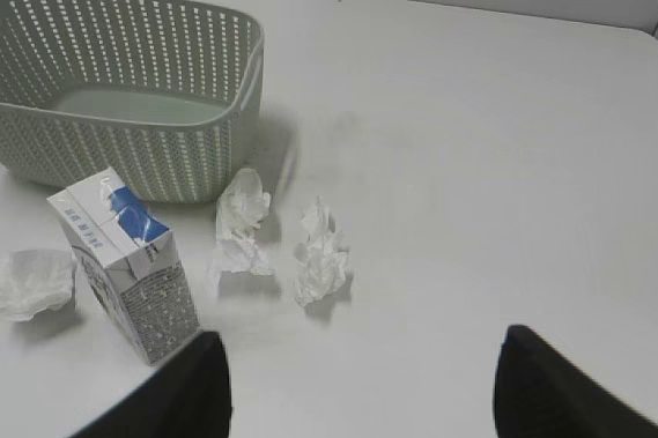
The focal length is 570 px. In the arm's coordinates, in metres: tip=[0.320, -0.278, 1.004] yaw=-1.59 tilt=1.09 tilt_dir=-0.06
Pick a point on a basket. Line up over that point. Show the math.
Basket: pixel (217, 157)
Spot straight below the gripper: below the image
Gap right in the image ≈ -0.085 m
Gap up in the image ≈ 0.240 m
Image right, in the arm's axes = (cos(yaw), sin(yaw)) = (cos(-1.59), sin(-1.59)) = (-0.019, -1.000)
Image up, in the arm's axes = (-sin(yaw), cos(yaw)) = (1.000, -0.019)
Move = gap right * image right + gap up * image up = -0.085 * (-0.019, -1.000) + 0.240 * (1.000, -0.019) = (0.242, 0.080) m
Target = tip + move = (0.320, -0.278) + (0.242, 0.080) = (0.562, -0.198) m
Distance to move = sqrt(0.242^2 + 0.080^2) = 0.255 m
Lined up to begin with (within 0.02 m)? 0.255 >= 0.02, so no
